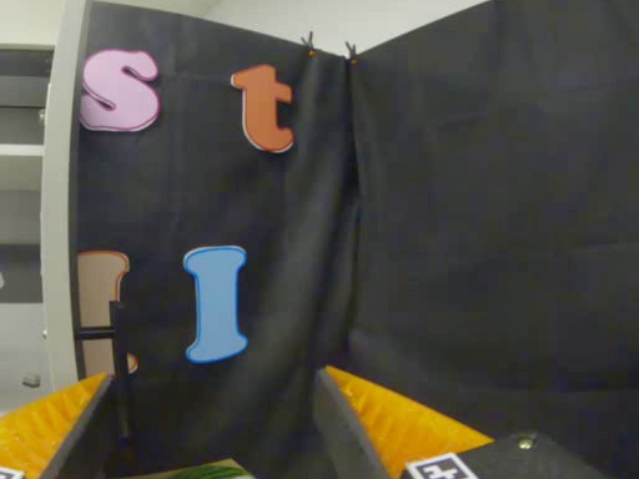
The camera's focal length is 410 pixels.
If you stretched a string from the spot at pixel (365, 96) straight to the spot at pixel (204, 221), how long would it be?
It comes to 64.5 centimeters.
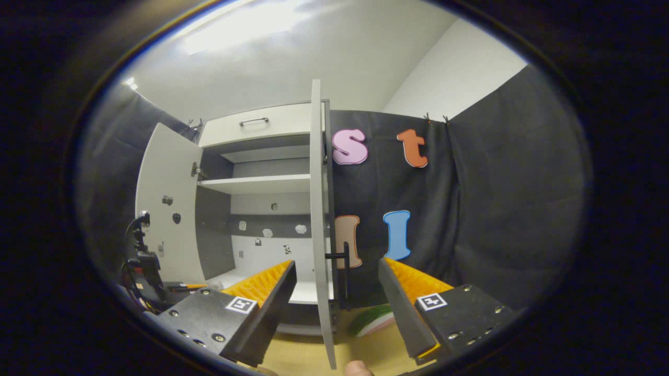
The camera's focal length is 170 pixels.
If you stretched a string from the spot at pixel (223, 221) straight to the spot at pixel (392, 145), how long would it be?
It comes to 99.0 centimeters.
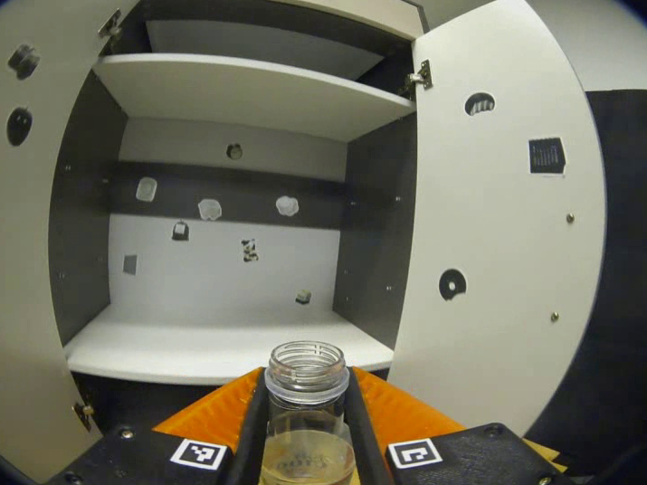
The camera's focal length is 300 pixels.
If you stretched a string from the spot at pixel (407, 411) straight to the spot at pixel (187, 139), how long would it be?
It comes to 56.1 centimeters.
